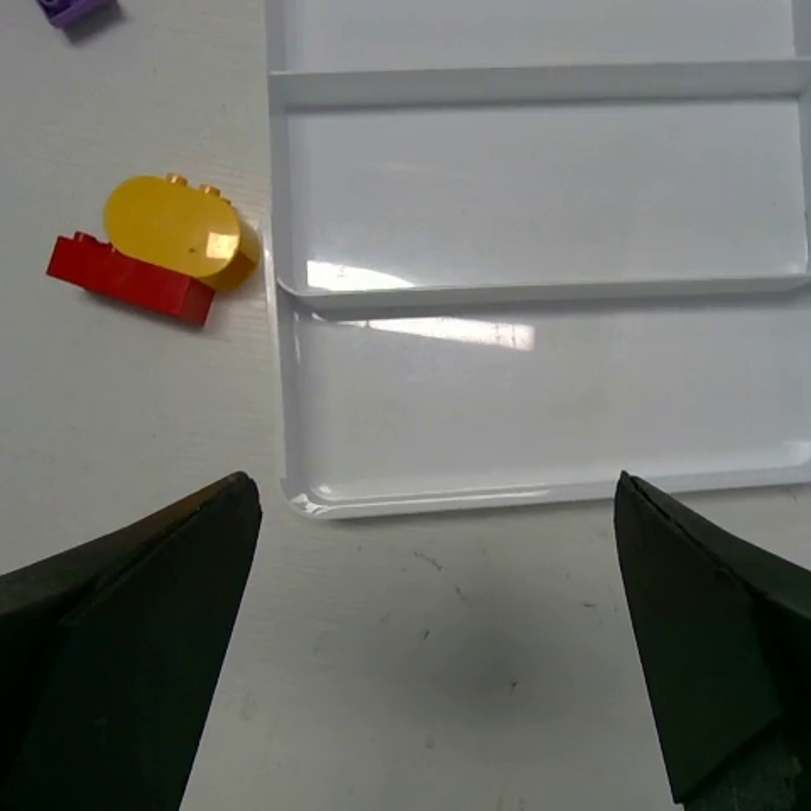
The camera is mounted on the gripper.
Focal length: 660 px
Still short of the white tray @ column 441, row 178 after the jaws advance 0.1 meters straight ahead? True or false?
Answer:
true
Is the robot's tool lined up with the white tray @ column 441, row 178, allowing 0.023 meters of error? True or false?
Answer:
false
